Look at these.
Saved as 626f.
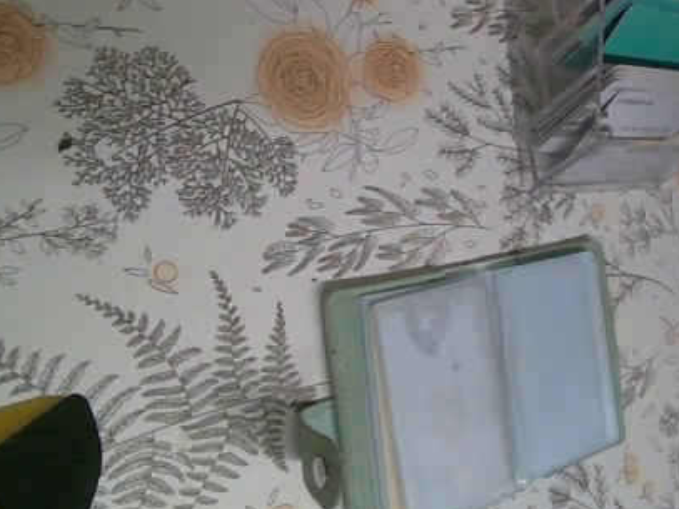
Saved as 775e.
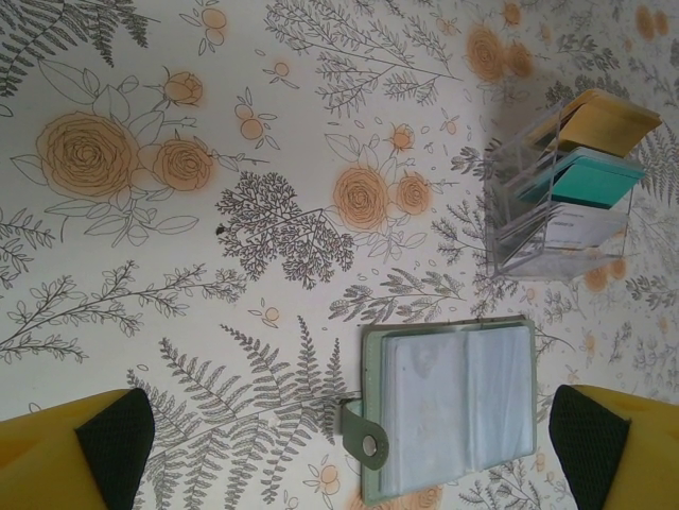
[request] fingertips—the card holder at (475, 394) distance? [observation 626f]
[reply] Approx. 195 mm.
